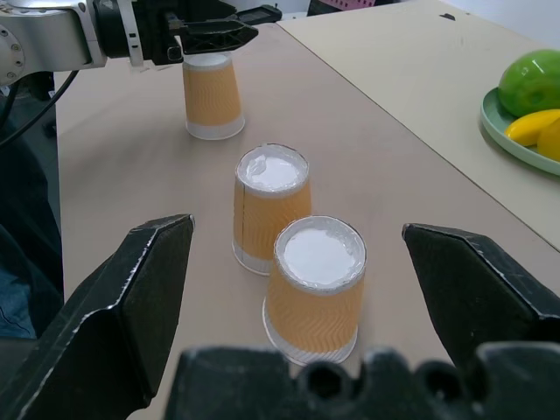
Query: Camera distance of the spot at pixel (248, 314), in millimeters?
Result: around 258 mm
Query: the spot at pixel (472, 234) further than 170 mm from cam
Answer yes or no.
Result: no
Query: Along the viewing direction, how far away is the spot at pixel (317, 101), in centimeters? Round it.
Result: around 48 cm
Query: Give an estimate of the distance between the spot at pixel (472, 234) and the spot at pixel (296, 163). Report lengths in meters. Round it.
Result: around 0.18 m
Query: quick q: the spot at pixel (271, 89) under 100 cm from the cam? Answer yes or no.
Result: yes
